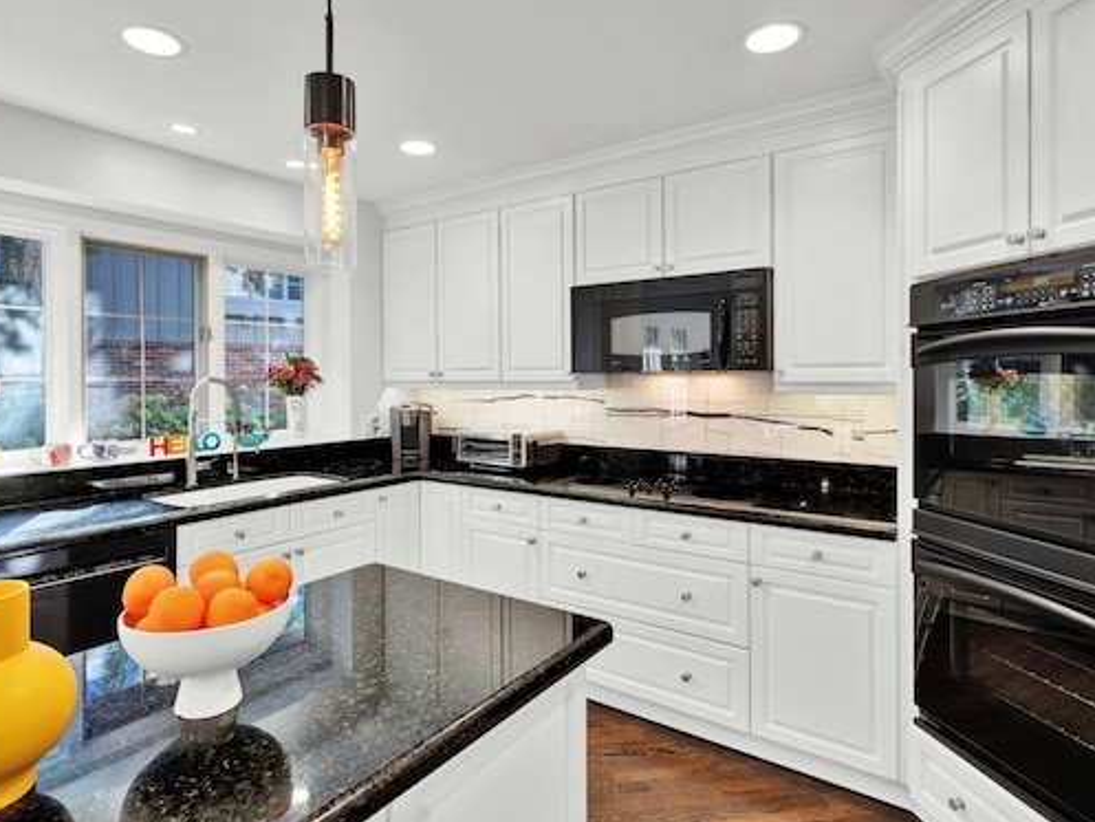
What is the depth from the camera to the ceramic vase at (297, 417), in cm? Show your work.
Opposite edges: (295, 395), (298, 439)
Actual size across the view ≈ 24.1 cm
Size in the image = √((298 − 295)² + (439 − 395)²) = 44 px
Focal length ≈ 680 px
Depth = focal length × actual size ÷ size in the image = 680 × 24.1 ÷ 44 = 372.5 cm
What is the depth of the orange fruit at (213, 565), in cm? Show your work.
Opposite edges: (188, 571), (239, 567)
Actual size across the view ≈ 8.4 cm
Size in the image = √((239 − 188)² + (571 − 567)²) = 51 px
Depth = focal length × actual size ÷ size in the image = 680 × 8.4 ÷ 51 = 112.0 cm
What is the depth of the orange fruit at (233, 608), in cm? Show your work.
Opposite edges: (204, 623), (262, 608)
Actual size across the view ≈ 8.6 cm
Size in the image = √((262 − 204)² + (623 − 608)²) = 60 px
Depth = focal length × actual size ÷ size in the image = 680 × 8.6 ÷ 60 = 97.5 cm
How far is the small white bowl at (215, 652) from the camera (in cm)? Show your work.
Opposite edges: (116, 628), (291, 609)
Actual size across the view ≈ 25.1 cm
Size in the image = √((291 − 116)² + (628 − 609)²) = 176 px
Depth = focal length × actual size ÷ size in the image = 680 × 25.1 ÷ 176 = 97.0 cm
